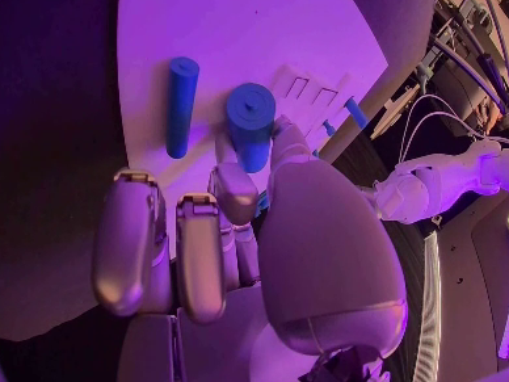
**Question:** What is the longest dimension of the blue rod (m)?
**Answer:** 0.048

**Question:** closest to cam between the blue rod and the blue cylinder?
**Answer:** blue rod

